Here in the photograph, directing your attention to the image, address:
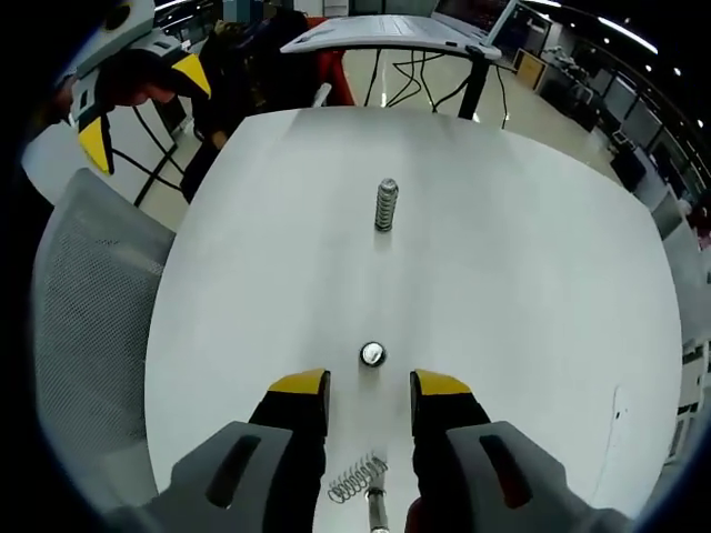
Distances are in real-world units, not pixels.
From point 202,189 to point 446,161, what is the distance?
0.320 metres

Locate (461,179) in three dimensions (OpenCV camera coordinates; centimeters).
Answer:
(11.6, -11.1, 25.0)

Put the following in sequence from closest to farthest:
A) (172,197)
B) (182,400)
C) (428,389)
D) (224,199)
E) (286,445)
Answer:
(286,445) < (428,389) < (182,400) < (224,199) < (172,197)

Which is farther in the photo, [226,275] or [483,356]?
[226,275]

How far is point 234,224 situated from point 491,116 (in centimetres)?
259.0

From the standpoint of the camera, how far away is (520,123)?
1.752 m

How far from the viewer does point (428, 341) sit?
17.7cm

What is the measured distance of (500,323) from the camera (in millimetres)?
182

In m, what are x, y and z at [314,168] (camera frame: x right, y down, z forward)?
(-0.058, -0.121, 0.251)

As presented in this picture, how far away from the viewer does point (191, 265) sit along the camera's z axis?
0.655 feet

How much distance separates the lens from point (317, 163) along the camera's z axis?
25.4 centimetres

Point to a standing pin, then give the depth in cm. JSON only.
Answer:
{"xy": [372, 353], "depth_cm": 11.9}

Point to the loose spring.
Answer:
(357, 479)

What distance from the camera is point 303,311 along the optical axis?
0.606ft

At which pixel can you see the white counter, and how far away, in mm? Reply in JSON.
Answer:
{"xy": [534, 278], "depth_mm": 200}

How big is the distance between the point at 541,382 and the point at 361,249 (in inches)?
8.55

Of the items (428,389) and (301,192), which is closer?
(428,389)

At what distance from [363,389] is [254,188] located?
0.238m

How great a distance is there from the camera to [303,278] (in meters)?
0.196

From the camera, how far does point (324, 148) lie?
267 mm
